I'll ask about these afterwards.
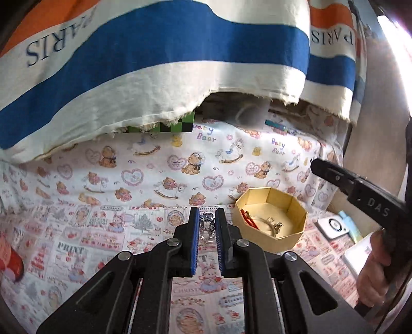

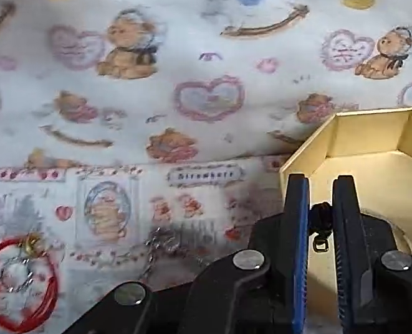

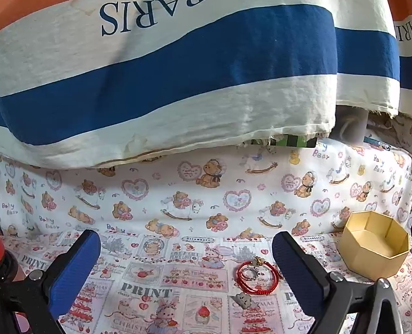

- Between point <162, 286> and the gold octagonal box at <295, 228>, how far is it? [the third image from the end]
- 10.4 in
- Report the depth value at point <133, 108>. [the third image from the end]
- 4.3 in
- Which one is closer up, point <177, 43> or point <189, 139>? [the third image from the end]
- point <177, 43>
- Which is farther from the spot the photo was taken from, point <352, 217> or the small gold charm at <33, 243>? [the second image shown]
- the small gold charm at <33, 243>
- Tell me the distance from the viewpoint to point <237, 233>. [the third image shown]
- 10.8 in
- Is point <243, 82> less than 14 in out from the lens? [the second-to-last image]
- yes
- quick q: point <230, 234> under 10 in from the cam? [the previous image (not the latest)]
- yes
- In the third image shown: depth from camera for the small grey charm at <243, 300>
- 6.5 in
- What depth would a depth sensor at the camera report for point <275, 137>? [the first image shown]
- 9.5 in
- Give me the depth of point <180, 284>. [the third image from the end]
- 5.9 in
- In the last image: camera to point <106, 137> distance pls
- 7.3 in
